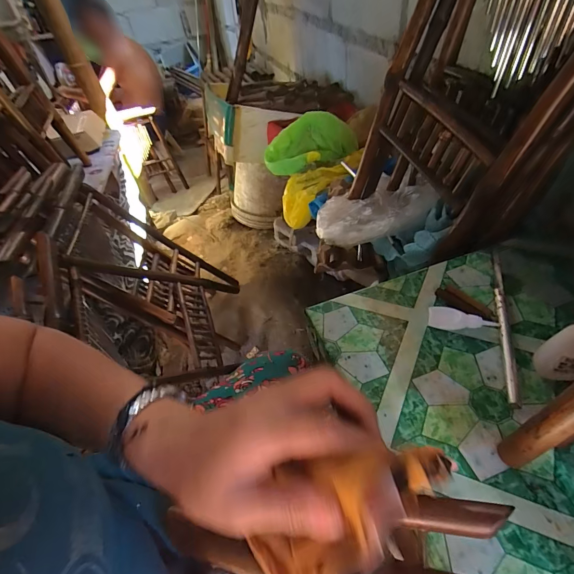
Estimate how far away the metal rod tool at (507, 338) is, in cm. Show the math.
Opposite edges: (494, 250), (514, 407)
True span parallel to the image plane: about 19.7 cm
Apparent span = sqrt((514 - 494)^2 + (407 - 250)^2) = 158 px
Focal length: about 340 px
Distance = focal length * true span / apparent span = 340 * 19.7 / 158 = 42.4 cm
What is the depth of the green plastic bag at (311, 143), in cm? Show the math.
Opposite edges: (263, 158), (354, 133)
True span parallel to the image plane: about 27.3 cm
Apparent span = sqrt((354 - 263)^2 + (158 - 133)^2) = 94 px
Distance = focal length * true span / apparent span = 340 * 27.3 / 94 = 98.7 cm
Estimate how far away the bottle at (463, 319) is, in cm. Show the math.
Opposite edges: (428, 314), (498, 326)
True span parallel to the image plane: about 8.9 cm
Apparent span = sqrt((498 - 428)^2 + (326 - 314)^2) = 71 px
Distance = focal length * true span / apparent span = 340 * 8.9 / 71 = 42.6 cm
